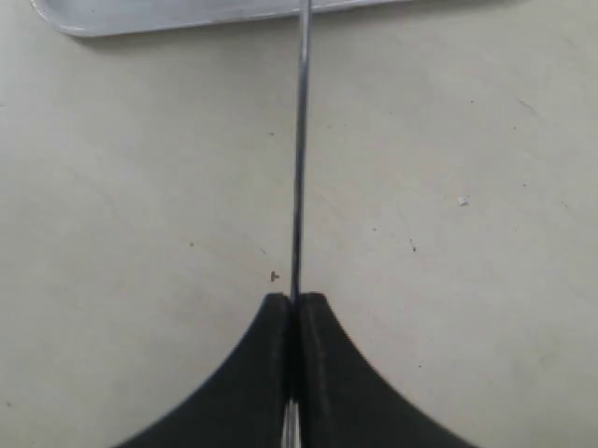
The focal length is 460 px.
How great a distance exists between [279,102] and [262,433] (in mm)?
197

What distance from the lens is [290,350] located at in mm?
98

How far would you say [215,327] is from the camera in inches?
9.00

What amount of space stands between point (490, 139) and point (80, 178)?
0.687 feet

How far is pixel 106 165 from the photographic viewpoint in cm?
23.6

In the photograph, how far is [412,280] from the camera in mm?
230

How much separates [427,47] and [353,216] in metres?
0.10

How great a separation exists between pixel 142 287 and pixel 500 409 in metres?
0.18

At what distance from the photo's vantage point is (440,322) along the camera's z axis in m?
0.23

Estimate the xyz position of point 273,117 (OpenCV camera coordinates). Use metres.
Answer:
(-0.013, -0.046, 0.238)

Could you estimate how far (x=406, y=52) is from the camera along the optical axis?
241mm

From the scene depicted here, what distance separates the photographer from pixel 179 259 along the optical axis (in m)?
0.23

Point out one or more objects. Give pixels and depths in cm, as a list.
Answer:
- skewer [302,140]: 23.7 cm

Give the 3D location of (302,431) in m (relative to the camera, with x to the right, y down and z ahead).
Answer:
(0.001, 0.048, 0.099)

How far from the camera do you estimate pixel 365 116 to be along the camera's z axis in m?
0.24
